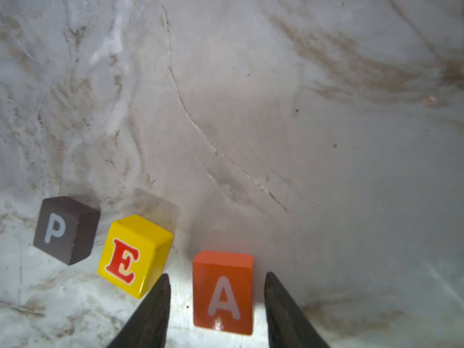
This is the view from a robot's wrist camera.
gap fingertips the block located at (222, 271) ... 0.007 m
